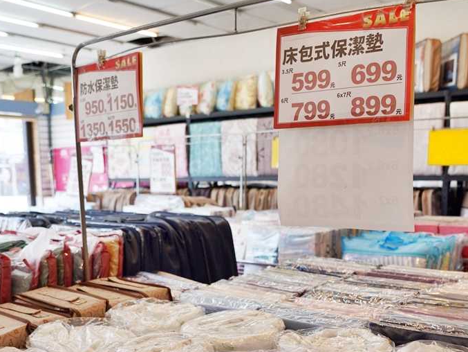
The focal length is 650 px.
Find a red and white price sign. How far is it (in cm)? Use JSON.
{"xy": [345, 69], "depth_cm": 188.7}
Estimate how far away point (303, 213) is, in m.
2.080
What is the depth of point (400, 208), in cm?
186.5
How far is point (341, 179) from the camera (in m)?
1.974
